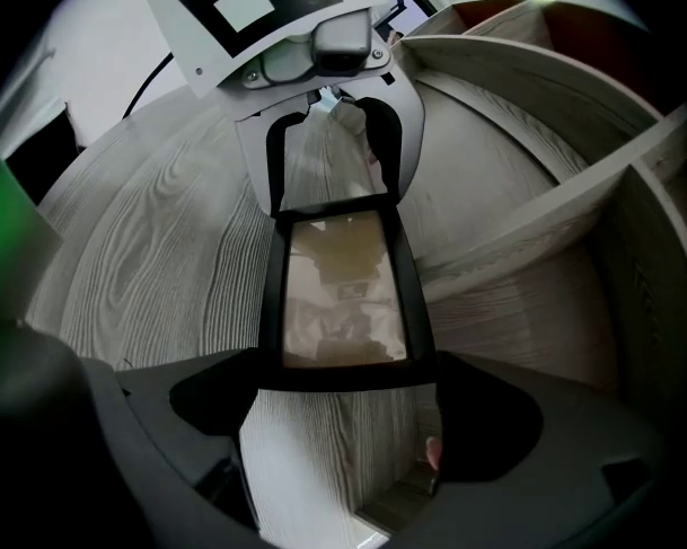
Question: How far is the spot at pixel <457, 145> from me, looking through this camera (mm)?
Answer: ~229 mm

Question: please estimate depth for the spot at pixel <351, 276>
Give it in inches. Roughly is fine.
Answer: ~5 in

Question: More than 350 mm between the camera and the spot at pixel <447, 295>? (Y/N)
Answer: N

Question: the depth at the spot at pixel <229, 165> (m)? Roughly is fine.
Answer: ~0.15 m

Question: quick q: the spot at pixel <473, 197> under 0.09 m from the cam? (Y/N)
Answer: N

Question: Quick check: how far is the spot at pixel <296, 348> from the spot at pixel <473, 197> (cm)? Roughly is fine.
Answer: ~30 cm

